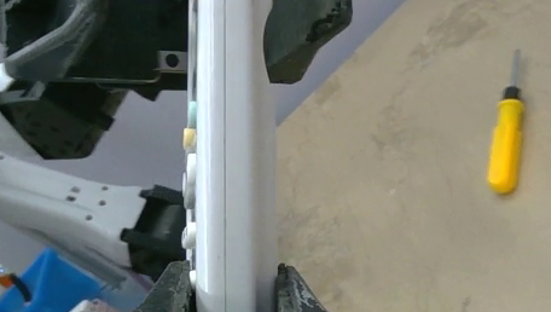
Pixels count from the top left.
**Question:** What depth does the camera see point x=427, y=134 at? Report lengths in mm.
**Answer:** I'd say 501 mm.

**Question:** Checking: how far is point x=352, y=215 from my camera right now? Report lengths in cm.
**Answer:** Somewhere near 50.6 cm.

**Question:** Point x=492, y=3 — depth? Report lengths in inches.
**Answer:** Maybe 21.9 in.

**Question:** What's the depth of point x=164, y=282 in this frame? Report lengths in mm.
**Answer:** It's 121 mm away.

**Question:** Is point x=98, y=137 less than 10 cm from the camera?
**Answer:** Nope

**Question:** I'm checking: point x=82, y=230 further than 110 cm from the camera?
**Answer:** Nope

